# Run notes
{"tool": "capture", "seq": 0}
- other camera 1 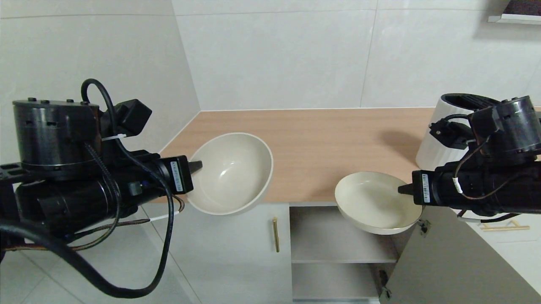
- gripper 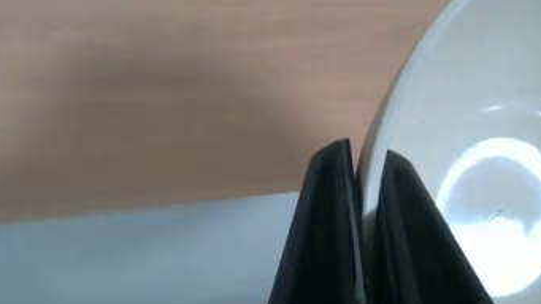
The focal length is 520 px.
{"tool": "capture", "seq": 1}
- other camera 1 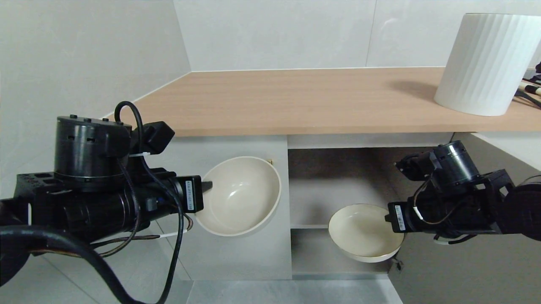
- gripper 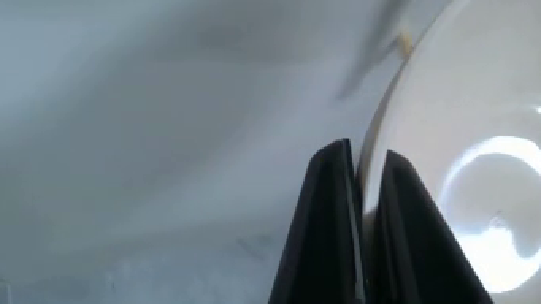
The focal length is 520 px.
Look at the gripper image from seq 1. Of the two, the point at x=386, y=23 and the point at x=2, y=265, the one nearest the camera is the point at x=386, y=23.
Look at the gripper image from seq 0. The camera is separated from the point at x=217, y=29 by 0.306 meters.
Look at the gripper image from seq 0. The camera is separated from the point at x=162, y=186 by 0.248 meters.
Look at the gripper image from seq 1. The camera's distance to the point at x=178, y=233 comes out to 0.608 meters.
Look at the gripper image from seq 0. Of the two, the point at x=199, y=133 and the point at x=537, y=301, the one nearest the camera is the point at x=537, y=301.
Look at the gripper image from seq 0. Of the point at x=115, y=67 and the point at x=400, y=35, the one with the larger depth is the point at x=400, y=35.
